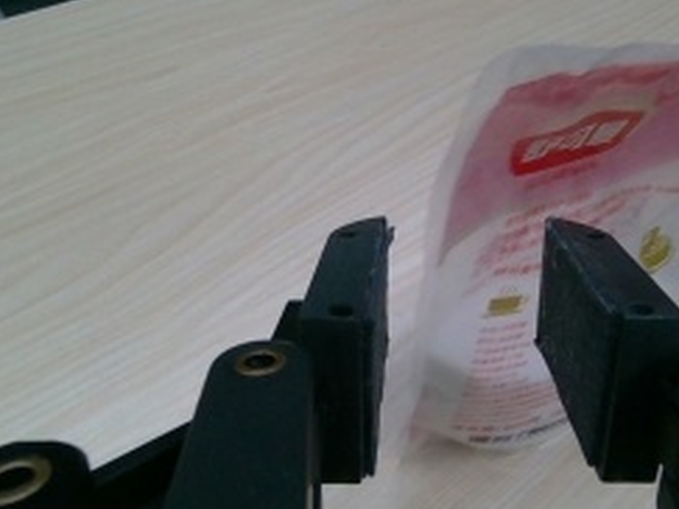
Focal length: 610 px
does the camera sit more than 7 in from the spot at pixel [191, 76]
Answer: Yes.
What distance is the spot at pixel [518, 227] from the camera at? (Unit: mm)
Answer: 151 mm.
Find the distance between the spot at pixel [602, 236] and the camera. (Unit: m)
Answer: 0.103 m.
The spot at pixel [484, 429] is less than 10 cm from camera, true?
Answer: No.
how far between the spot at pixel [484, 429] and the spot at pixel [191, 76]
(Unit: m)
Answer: 0.311 m.
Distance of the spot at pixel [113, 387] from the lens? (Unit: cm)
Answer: 28.8 cm.
